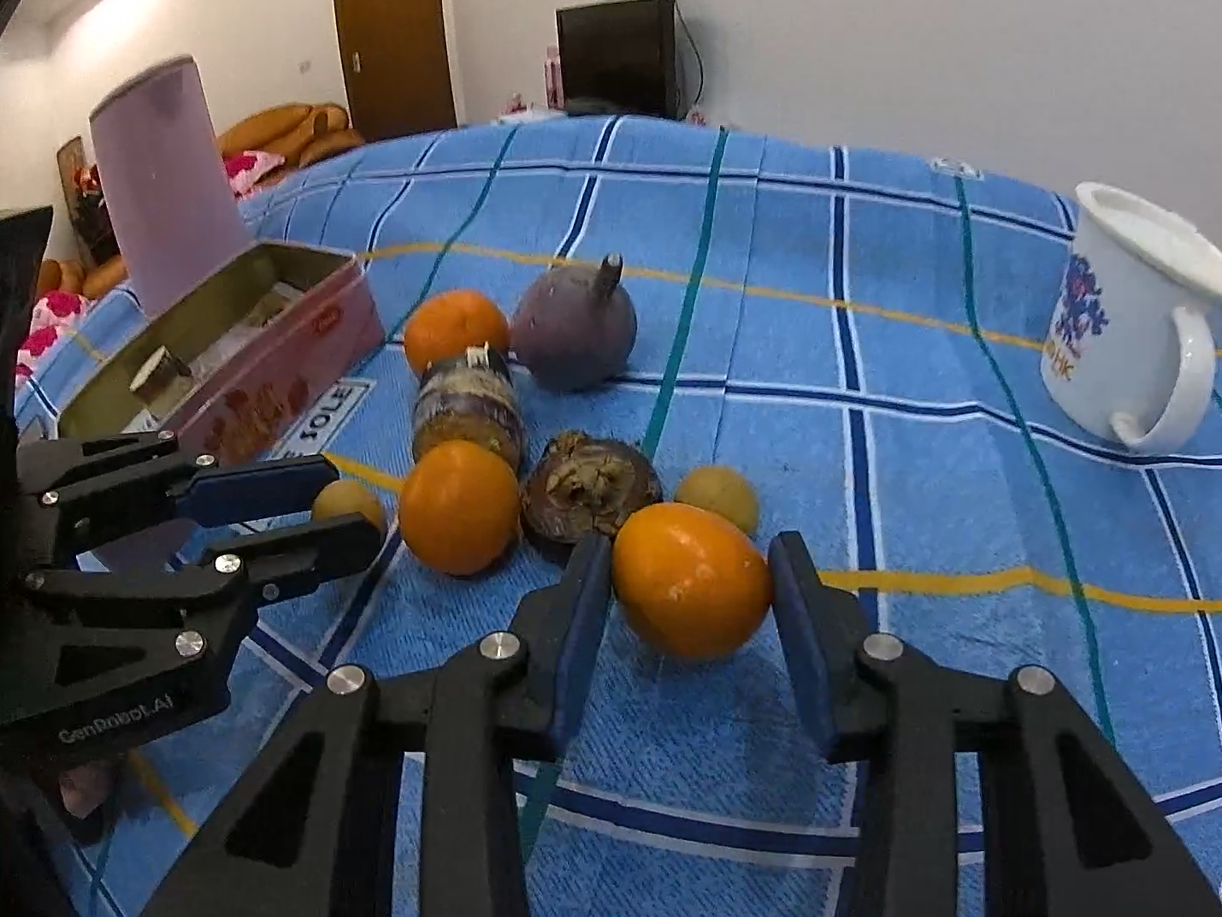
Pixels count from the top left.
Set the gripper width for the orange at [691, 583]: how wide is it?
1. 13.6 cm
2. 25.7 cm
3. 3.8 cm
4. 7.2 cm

3

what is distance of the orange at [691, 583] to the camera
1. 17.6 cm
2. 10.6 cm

2

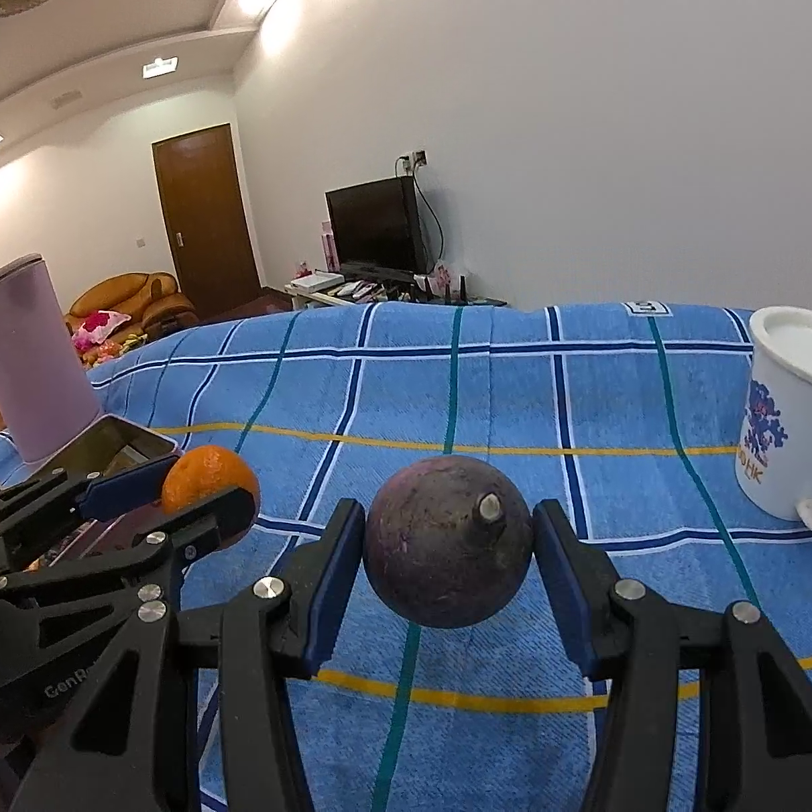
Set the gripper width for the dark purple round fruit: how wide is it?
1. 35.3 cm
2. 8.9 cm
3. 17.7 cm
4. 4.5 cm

4

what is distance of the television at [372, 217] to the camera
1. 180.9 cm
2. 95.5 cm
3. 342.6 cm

1

